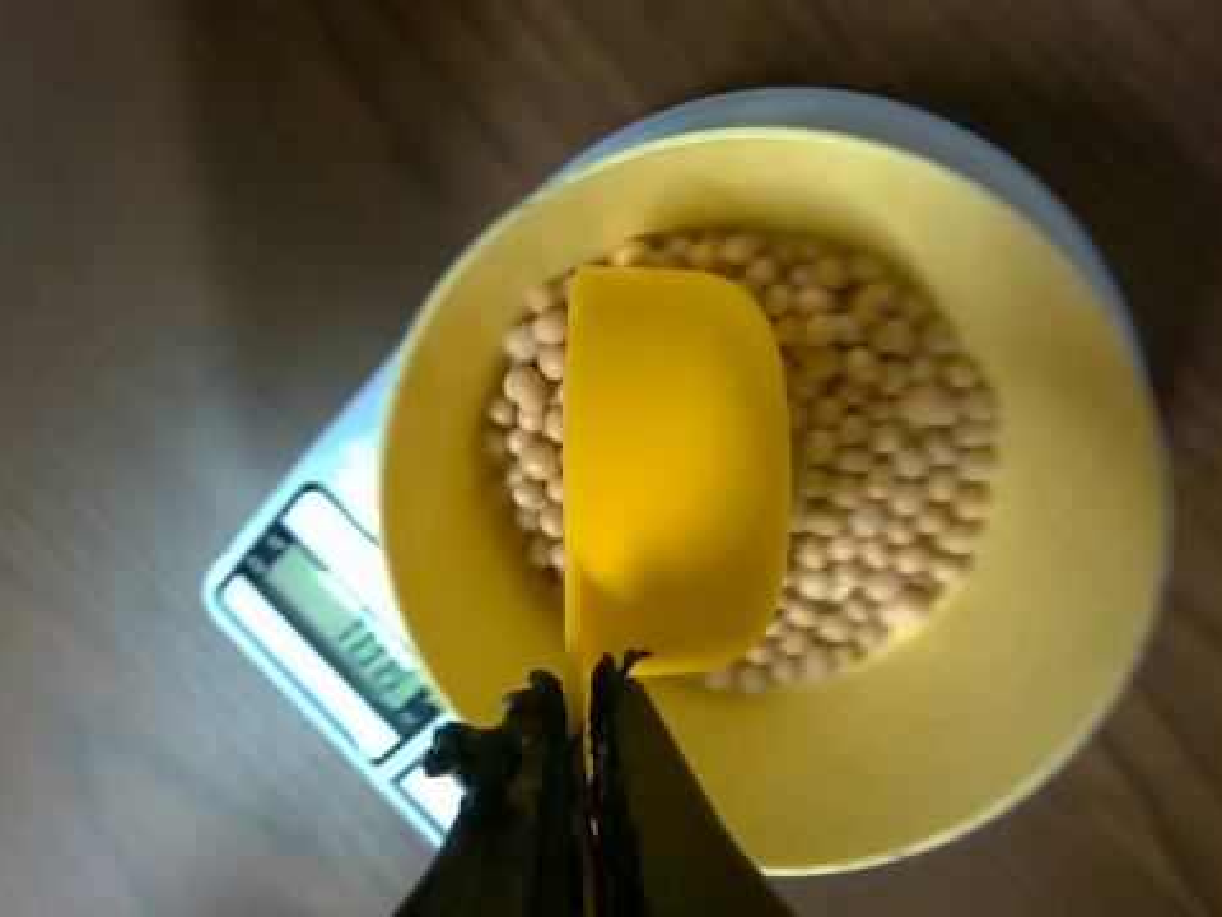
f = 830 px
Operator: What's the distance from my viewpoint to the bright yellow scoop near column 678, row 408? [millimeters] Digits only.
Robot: 113
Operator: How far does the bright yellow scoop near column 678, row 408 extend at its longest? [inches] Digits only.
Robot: 2.3
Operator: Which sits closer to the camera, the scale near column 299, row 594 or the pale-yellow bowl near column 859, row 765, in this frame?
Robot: pale-yellow bowl
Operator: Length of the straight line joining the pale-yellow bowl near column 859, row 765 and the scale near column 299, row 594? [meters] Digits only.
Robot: 0.147
